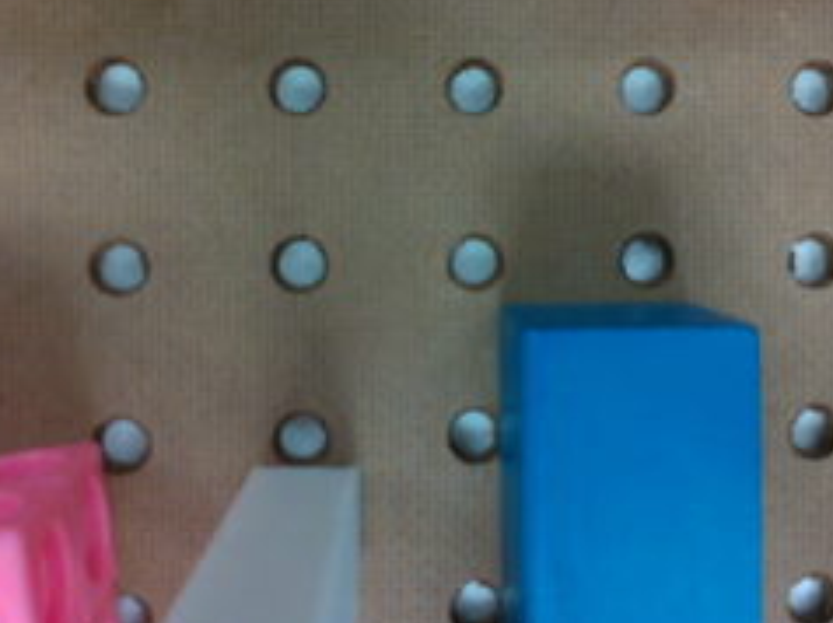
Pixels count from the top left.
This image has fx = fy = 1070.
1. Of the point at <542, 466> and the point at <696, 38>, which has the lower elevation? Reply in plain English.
The point at <696, 38> is lower.
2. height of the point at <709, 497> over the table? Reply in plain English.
It's 1.2 inches up.
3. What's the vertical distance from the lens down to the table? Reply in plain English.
The camera is at 5.9 inches.
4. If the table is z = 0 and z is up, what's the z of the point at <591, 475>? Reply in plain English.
Its height is 1.1 inches.
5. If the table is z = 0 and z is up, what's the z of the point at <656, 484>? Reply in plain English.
Its height is 1.1 inches.
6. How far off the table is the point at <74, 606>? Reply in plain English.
Its height is 0.9 inches.
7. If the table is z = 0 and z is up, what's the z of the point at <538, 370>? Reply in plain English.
Its height is 1.1 inches.
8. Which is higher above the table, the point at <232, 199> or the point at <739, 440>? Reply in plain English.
The point at <739, 440> is higher.
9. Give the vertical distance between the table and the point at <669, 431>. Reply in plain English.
Its height is 1.2 inches.
